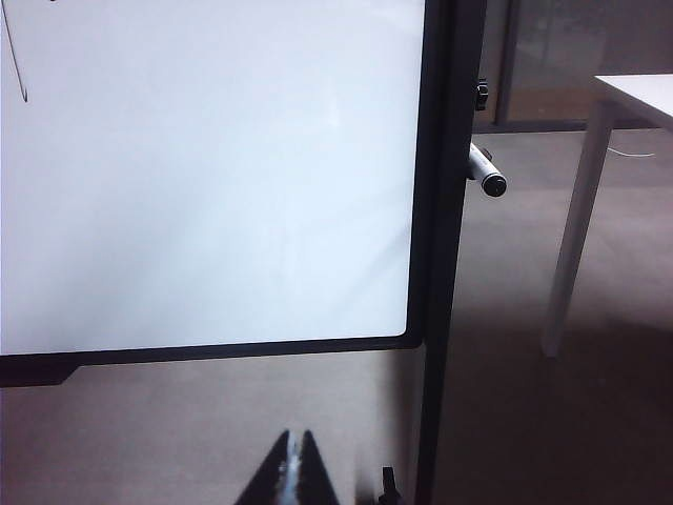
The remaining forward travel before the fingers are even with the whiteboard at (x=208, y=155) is twenty-eight centimetres.
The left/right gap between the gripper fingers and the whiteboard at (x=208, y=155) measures ten centimetres left.
